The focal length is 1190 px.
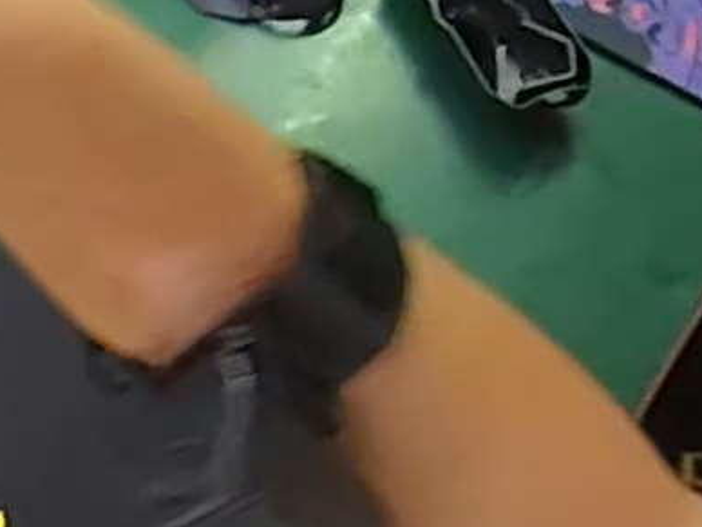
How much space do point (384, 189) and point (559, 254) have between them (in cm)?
9.5

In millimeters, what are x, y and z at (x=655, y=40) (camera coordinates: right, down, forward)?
(141, -105, 565)

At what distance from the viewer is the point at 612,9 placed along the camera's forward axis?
0.57 meters

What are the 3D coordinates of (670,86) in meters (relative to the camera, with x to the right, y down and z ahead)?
(0.145, -0.082, 0.556)

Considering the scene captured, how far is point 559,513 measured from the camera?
29.7cm

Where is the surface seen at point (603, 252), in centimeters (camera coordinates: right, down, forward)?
(10.7, -0.6, 52.7)

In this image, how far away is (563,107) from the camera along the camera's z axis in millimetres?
535

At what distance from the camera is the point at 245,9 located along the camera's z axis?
537 mm

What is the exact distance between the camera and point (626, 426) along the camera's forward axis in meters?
0.32

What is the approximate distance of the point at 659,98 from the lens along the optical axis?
55.2cm

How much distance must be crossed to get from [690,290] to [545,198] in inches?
2.87

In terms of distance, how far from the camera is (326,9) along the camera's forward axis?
54.6cm

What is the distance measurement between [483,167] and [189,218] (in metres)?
0.34

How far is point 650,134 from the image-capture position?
1.754ft

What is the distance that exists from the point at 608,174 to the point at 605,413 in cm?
22.5

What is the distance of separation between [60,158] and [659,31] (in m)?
0.41

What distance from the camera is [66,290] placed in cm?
24.8
